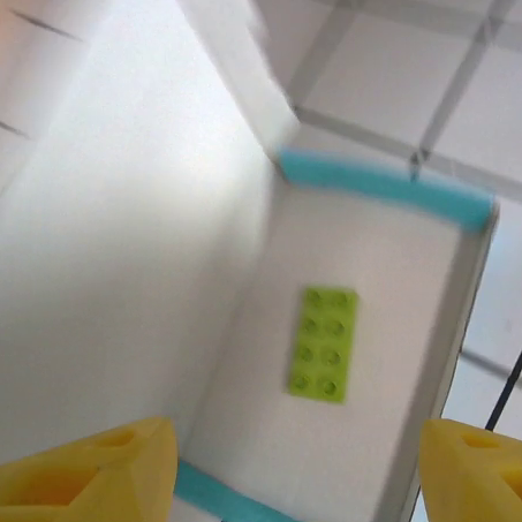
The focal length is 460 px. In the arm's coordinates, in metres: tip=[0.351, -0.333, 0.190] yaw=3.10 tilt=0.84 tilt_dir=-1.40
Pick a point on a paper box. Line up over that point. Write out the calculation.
Paper box: at (358, 376)
Spot straight below the gripper: (364, 441)
Gap right in the picture ≈ -0.001 m
Gap up in the picture ≈ 0.035 m
Picture right, in the arm's axes = (cos(yaw), sin(yaw)) = (cos(3.10), sin(3.10)) = (-0.999, 0.042)
Picture up, in the arm's axes = (-sin(yaw), cos(yaw)) = (-0.042, -0.999)
Move = gap right × picture right + gap up × picture up = -0.001 × (-0.999, 0.042) + 0.035 × (-0.042, -0.999) = (0.000, -0.035) m
New position = tip + move = (0.351, -0.333) + (0.000, -0.035) = (0.351, -0.368) m
Length of the move = √(0.000² + (-0.035)²) = 0.035 m
Lined up before the move (within 0.02 m)? 0.035 ≥ 0.02, so no
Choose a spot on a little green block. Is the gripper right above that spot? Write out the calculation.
Little green block: at (320, 343)
Spot straight below the gripper: (364, 441)
Gap right in the picture ≈ -0.021 m
Gap up in the picture ≈ 0.053 m
Picture right, in the arm's axes = (cos(yaw), sin(yaw)) = (cos(3.10), sin(3.10)) = (-0.999, 0.042)
Picture up, in the arm's axes = (-sin(yaw), cos(yaw)) = (-0.042, -0.999)
Move = gap right × picture right + gap up × picture up = -0.021 × (-0.999, 0.042) + 0.053 × (-0.042, -0.999) = (0.019, -0.054) m
New position = tip + move = (0.351, -0.333) + (0.019, -0.054) = (0.370, -0.387) m
Length of the move = √(0.019² + (-0.054)²) = 0.057 m
Lined up (within 0.02 m)? 0.057 ≥ 0.02, so no
